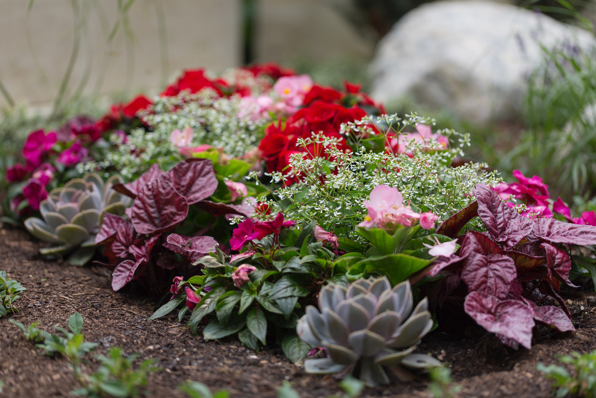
* **the pink flower at x=272, y=227 observed depth:** 29 inches
* **the succulent rosette at x=366, y=329 distance from lens:** 24 inches
* **farther item, the burgundy leaf at x=501, y=317 vs the small white flower cluster at x=372, y=169:** the small white flower cluster
* **max dimension of the small white flower cluster at x=372, y=169:** 11 inches
* **longer object the pink flower at x=272, y=227 vs the green leaf at x=393, y=266:** the green leaf
